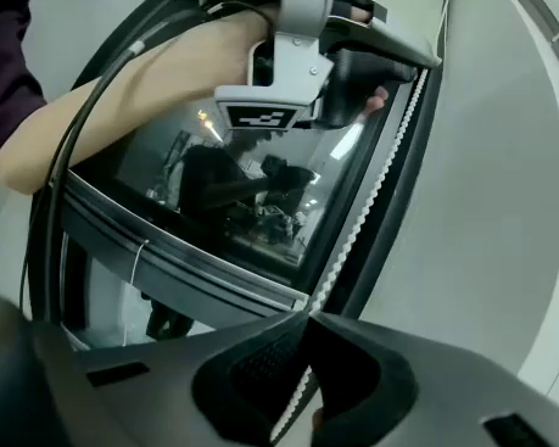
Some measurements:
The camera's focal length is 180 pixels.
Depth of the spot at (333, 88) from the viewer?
The depth is 0.130 metres.
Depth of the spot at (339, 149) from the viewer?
The depth is 0.331 metres.
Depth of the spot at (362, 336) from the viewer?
The depth is 0.065 metres.
